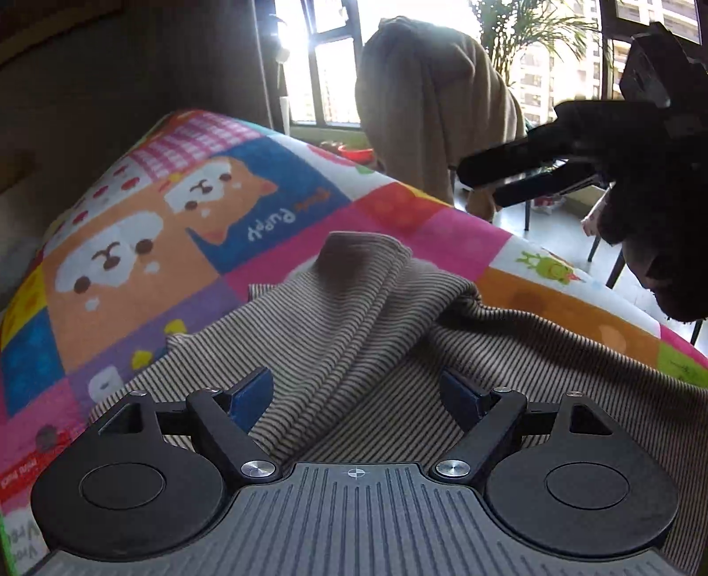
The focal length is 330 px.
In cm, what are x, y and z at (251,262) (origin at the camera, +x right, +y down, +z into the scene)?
(-10.8, -3.5, 33.6)

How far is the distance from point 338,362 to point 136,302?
0.734 feet

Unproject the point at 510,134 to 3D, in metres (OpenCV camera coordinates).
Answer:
(0.496, -0.511, 0.884)

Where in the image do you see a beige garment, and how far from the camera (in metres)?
[425,102], 0.903 metres

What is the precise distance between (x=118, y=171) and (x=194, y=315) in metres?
0.340

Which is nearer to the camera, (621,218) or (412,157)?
(621,218)

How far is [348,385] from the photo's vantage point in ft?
0.619

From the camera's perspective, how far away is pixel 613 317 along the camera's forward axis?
0.234 metres

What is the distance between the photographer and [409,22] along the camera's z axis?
0.761m

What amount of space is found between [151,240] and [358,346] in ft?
0.903

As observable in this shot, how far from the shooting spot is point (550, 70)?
4.047ft

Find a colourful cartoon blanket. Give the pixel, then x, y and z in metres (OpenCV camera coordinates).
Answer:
(146, 230), at (-0.243, -0.076, 0.328)

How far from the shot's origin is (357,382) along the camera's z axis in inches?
7.48

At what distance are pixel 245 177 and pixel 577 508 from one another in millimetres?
450

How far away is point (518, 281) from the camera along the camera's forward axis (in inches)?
11.63

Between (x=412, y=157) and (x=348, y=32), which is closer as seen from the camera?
(x=412, y=157)

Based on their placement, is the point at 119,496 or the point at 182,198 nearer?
the point at 119,496

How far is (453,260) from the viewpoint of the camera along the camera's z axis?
33.4 cm

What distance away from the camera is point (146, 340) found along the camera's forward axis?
10.18 inches
